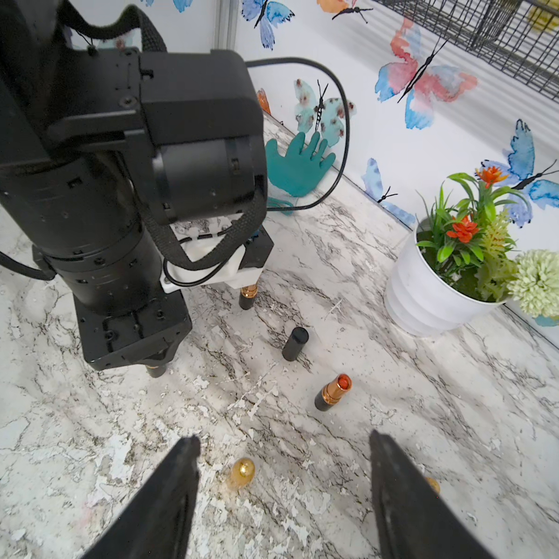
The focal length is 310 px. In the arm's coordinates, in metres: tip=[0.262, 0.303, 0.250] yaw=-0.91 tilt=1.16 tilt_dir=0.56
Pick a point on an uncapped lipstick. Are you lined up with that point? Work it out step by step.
Uncapped lipstick: at (333, 392)
Spot straight below the gripper: (215, 516)
Gap right in the image ≈ 0.099 m
Gap up in the image ≈ 0.092 m
Image right, in the arm's axes = (cos(yaw), sin(yaw)) = (cos(-0.91), sin(-0.91)) = (0.614, -0.790)
Image up, in the arm's axes = (-sin(yaw), cos(yaw)) = (0.790, 0.614)
Move = gap right × image right + gap up × image up = 0.099 × (0.614, -0.790) + 0.092 × (0.790, 0.614) = (0.133, -0.022) m
Target = tip + move = (0.262, 0.303) + (0.133, -0.022) = (0.395, 0.281) m
Length of the move = √(0.133² + (-0.022)²) = 0.135 m
Lined up (within 0.02 m)? 0.135 ≥ 0.02, so no
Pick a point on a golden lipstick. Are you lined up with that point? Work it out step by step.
Golden lipstick: at (242, 473)
Spot straight below the gripper: (215, 516)
Gap right in the image ≈ 0.012 m
Gap up in the image ≈ 0.021 m
Image right, in the arm's axes = (cos(yaw), sin(yaw)) = (cos(-0.91), sin(-0.91)) = (0.614, -0.790)
Image up, in the arm's axes = (-sin(yaw), cos(yaw)) = (0.790, 0.614)
Move = gap right × image right + gap up × image up = 0.012 × (0.614, -0.790) + 0.021 × (0.790, 0.614) = (0.024, 0.003) m
Target = tip + move = (0.262, 0.303) + (0.024, 0.003) = (0.286, 0.306) m
Length of the move = √(0.024² + 0.003²) = 0.024 m
Lined up (within 0.02 m)? 0.024 ≥ 0.02, so no
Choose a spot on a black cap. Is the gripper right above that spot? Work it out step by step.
Black cap: at (295, 344)
Spot straight below the gripper: (215, 516)
Gap right in the image ≈ 0.064 m
Gap up in the image ≈ 0.141 m
Image right, in the arm's axes = (cos(yaw), sin(yaw)) = (cos(-0.91), sin(-0.91)) = (0.614, -0.790)
Image up, in the arm's axes = (-sin(yaw), cos(yaw)) = (0.790, 0.614)
Move = gap right × image right + gap up × image up = 0.064 × (0.614, -0.790) + 0.141 × (0.790, 0.614) = (0.151, 0.036) m
Target = tip + move = (0.262, 0.303) + (0.151, 0.036) = (0.413, 0.339) m
Length of the move = √(0.151² + 0.036²) = 0.155 m
Lined up (within 0.02 m)? 0.155 ≥ 0.02, so no
